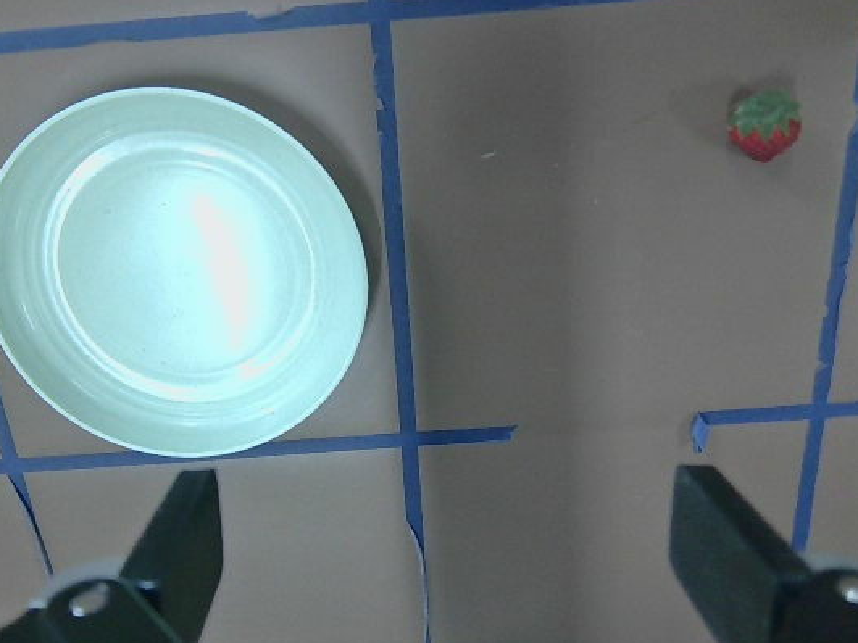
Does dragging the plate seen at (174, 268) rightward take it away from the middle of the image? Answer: No
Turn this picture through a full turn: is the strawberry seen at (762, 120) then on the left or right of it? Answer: Right
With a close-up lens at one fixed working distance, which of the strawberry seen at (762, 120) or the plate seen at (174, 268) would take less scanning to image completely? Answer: The strawberry
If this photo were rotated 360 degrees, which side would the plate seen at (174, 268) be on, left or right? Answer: Left
